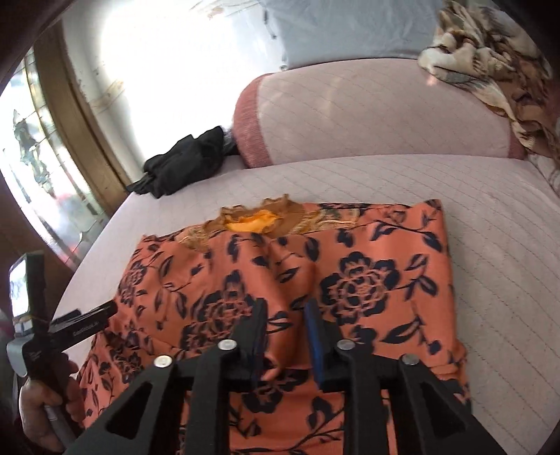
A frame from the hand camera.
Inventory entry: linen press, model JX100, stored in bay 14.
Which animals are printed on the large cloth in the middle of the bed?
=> The cloth is printed with flowers and leaves, not animals.
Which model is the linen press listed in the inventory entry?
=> The linen press is model JX100.
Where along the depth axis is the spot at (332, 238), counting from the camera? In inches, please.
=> 8.5 inches
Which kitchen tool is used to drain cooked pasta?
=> A colander is used to drain cooked pasta.
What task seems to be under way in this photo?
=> Folding a garment
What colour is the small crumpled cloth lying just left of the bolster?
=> Black
